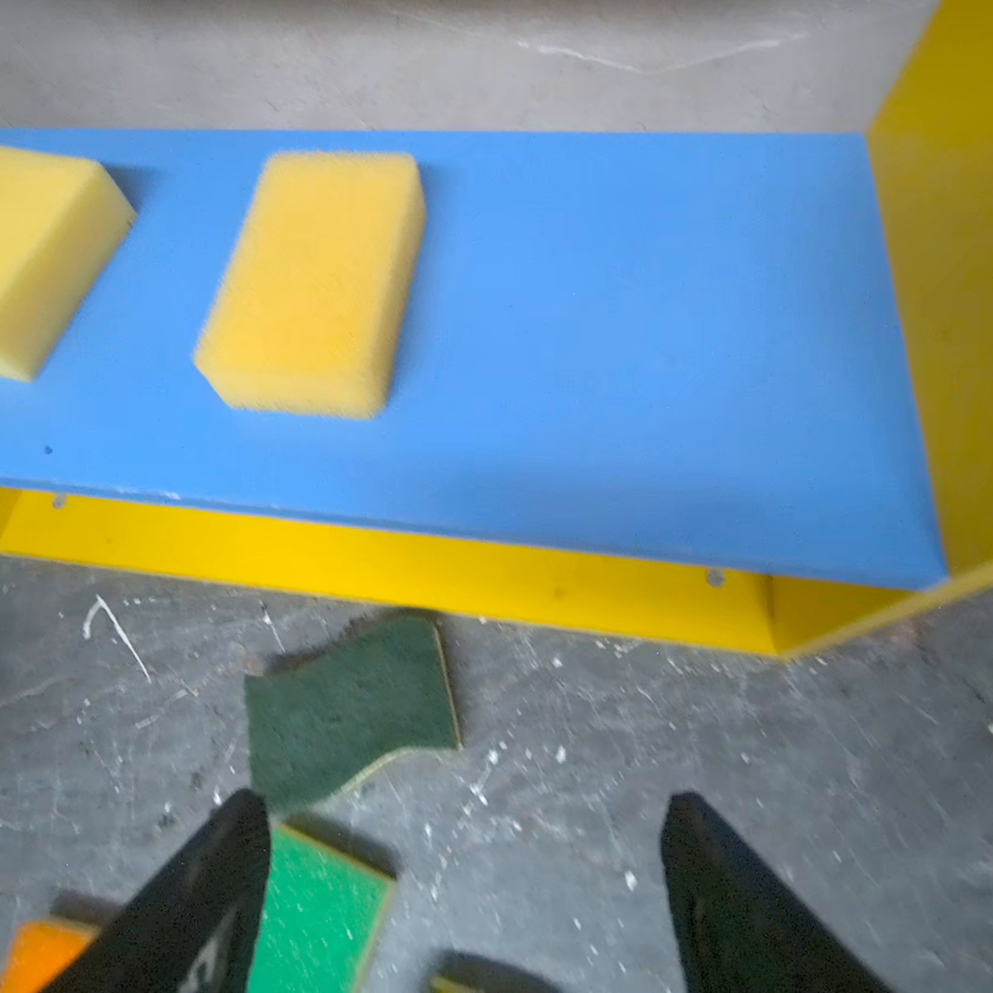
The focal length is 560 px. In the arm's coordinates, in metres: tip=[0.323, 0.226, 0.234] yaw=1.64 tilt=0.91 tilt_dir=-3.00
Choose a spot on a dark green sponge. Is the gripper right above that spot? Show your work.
Dark green sponge: at (366, 705)
Where the gripper would land: (502, 787)
Offset right in the picture ≈ -0.070 m
Offset up in the picture ≈ 0.039 m
Picture right, in the arm's axes = (cos(yaw), sin(yaw)) = (cos(1.64), sin(1.64)) = (-0.069, 0.998)
Picture up, in the arm's axes = (-sin(yaw), cos(yaw)) = (-0.998, -0.069)
Move = offset right × picture right + offset up × picture up = -0.070 × (-0.069, 0.998) + 0.039 × (-0.998, -0.069) = (-0.034, -0.073) m
New position = tip + move = (0.323, 0.226) + (-0.034, -0.073) = (0.289, 0.153) m
Distance to move = √((-0.034)² + (-0.073)²) = 0.081 m
Lined up (within 0.02 m)? 0.081 ≥ 0.02, so no
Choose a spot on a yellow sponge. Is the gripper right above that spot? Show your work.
Yellow sponge: at (305, 319)
Where the gripper would land: (502, 787)
Offset right in the picture ≈ -0.065 m
Offset up in the picture ≈ 0.158 m
Picture right, in the arm's axes = (cos(yaw), sin(yaw)) = (cos(1.64), sin(1.64)) = (-0.069, 0.998)
Picture up, in the arm's axes = (-sin(yaw), cos(yaw)) = (-0.998, -0.069)
Move = offset right × picture right + offset up × picture up = -0.065 × (-0.069, 0.998) + 0.158 × (-0.998, -0.069) = (-0.153, -0.076) m
New position = tip + move = (0.323, 0.226) + (-0.153, -0.076) = (0.170, 0.150) m
Distance to move = √((-0.153)² + (-0.076)²) = 0.171 m
Lined up (within 0.02 m)? 0.171 ≥ 0.02, so no
